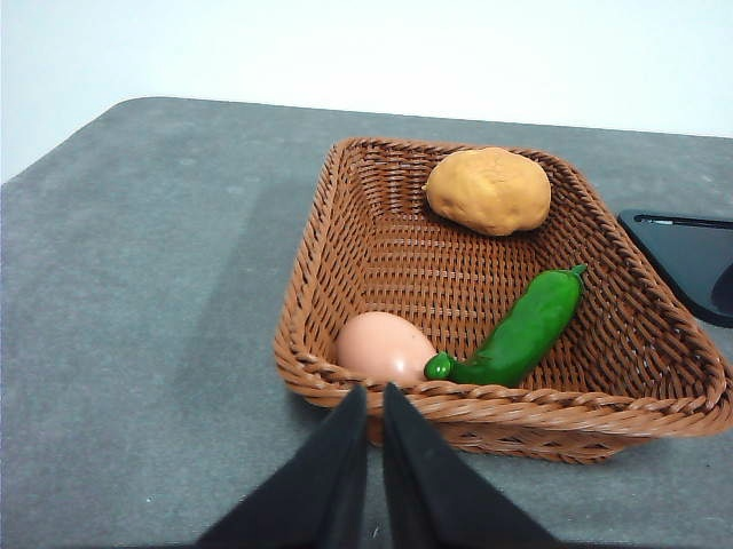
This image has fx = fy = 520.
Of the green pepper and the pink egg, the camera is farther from the green pepper.
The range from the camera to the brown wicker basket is 0.264 metres.
